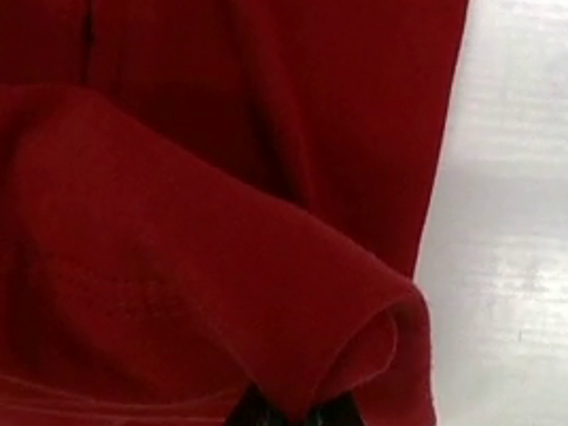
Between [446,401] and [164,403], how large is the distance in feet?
0.354

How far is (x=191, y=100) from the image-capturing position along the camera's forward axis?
0.713 feet

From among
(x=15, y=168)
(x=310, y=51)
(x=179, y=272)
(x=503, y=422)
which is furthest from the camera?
(x=503, y=422)

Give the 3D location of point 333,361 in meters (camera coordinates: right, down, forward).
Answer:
(0.007, 0.022, 0.123)

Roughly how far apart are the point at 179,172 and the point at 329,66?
70 millimetres

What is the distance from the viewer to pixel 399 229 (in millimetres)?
220

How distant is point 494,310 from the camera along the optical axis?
23.5 cm

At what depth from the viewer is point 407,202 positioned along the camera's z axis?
0.219m

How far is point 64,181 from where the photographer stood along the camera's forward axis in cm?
15.7

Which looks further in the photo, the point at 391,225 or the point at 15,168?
the point at 391,225

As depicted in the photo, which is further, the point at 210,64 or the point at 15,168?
the point at 210,64

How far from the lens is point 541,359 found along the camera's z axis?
0.778 ft

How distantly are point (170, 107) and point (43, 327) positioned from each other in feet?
0.242

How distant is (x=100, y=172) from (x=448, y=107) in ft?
0.327

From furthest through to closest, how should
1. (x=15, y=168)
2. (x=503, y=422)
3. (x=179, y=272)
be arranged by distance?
(x=503, y=422) > (x=15, y=168) > (x=179, y=272)

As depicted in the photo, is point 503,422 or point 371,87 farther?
point 503,422

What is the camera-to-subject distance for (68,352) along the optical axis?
167 mm

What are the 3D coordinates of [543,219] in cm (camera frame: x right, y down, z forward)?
(7.1, 0.2, 22.7)

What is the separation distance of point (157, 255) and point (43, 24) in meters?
0.099

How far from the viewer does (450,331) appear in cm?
23.7

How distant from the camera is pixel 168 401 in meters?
0.162

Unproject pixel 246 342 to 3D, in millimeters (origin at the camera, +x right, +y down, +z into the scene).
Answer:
(-6, 20, 130)
